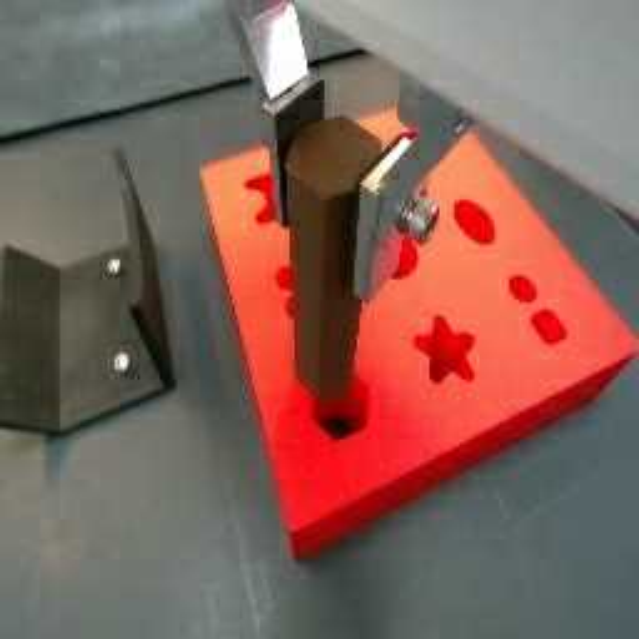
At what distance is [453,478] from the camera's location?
9.90 inches

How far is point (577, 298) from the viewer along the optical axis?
0.838 feet

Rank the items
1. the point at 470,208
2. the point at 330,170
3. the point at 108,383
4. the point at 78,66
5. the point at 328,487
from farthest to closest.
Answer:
1. the point at 78,66
2. the point at 470,208
3. the point at 108,383
4. the point at 328,487
5. the point at 330,170

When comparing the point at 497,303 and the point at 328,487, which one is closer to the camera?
the point at 328,487

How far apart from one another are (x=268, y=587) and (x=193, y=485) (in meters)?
0.068

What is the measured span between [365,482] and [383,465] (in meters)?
0.012

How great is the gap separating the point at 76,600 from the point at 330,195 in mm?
229

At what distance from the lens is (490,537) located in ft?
0.769

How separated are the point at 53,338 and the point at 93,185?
0.148 meters

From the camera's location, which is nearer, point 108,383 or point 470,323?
point 470,323

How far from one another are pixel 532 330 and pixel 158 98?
0.424 m

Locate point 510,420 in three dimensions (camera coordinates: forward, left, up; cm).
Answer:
(22.1, -11.3, -4.3)

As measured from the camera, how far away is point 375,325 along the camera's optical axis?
24.6cm

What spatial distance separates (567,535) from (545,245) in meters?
0.145

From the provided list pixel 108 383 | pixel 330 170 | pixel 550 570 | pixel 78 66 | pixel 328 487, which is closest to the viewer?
pixel 330 170

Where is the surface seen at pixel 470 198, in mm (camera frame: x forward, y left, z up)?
(300, -122, 70)

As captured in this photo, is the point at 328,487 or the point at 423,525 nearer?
the point at 328,487

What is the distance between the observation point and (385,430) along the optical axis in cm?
21.4

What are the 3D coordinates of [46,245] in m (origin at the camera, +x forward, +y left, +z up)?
(0.347, 0.240, 0.050)

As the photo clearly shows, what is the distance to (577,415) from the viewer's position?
0.889ft

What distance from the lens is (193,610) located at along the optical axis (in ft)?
0.715

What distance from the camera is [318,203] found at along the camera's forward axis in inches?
4.75

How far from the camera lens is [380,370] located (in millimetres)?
231
